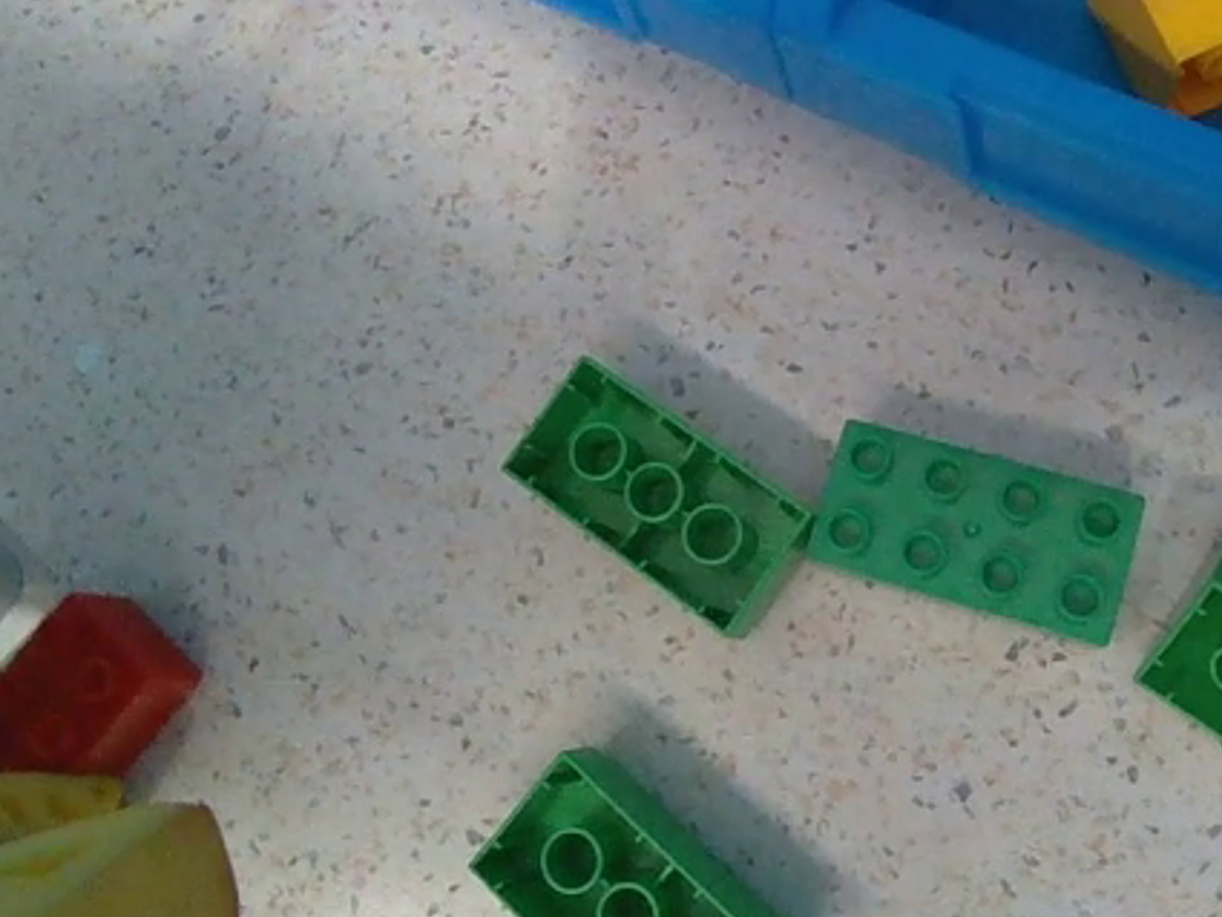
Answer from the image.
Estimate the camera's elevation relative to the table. approx. 25.2 centimeters
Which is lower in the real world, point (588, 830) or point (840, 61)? point (588, 830)
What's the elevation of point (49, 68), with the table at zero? approx. 0.0 centimeters
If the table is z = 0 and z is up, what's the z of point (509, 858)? approx. 1.8 centimeters
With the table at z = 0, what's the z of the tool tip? approx. 15.5 centimeters
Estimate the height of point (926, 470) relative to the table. approx. 2.3 centimeters
